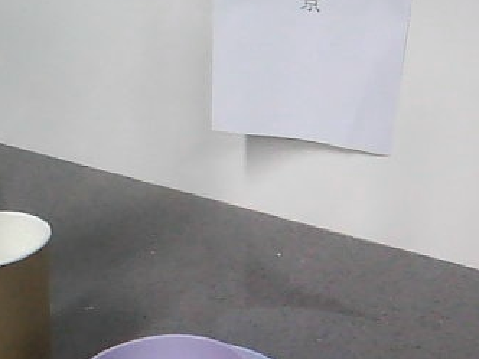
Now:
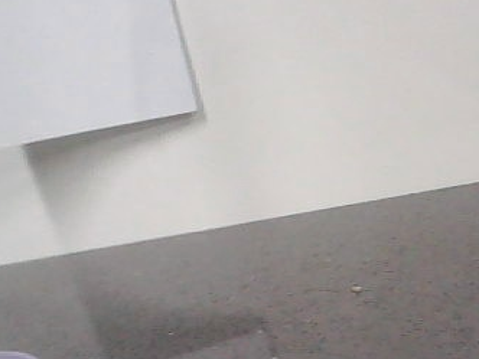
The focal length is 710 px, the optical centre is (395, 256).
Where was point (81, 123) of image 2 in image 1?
[305, 134]
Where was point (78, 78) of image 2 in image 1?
[316, 104]
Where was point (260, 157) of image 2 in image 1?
[421, 207]
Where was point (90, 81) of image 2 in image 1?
[323, 108]
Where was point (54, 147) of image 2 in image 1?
[276, 136]
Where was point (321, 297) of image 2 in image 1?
out of view
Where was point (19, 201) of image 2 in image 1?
[236, 160]
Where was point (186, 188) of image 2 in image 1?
[358, 203]
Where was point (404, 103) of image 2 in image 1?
out of view
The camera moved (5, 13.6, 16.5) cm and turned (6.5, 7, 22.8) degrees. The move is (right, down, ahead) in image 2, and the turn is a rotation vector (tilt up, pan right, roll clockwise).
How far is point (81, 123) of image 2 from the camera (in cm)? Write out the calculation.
Match in image 1: (305, 134)
Lens distortion: small
Corrected for the turn = (305, 134) rotated by (-6.5, -7, -22.8) degrees = (193, 274)
Disparity in y = 274 - 123 = 151 px
Pixels from centre = 274 - 256 = 18 px
Depth = (focal length * move down - pixels from centre * move ahead) / disparity = (710 * 13.6 - 18 * 16.5) / 151 = (9656 - 297) / 151 = 9359 / 151 = 62.0 cm
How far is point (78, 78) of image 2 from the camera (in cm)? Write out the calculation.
Match in image 1: (316, 104)
Lens distortion: small
Corrected for the turn = (316, 104) rotated by (-6.5, -7, -22.8) degrees = (193, 242)
Disparity in y = 242 - 78 = 164 px
Pixels from centre = 242 - 256 = -14 px
Depth = (focal length * move down - pixels from centre * move ahead) / disparity = (710 * 13.6 - (-14) * 16.5) / 164 = (9656 - (-231)) / 164 = 9887 / 164 = 60.3 cm
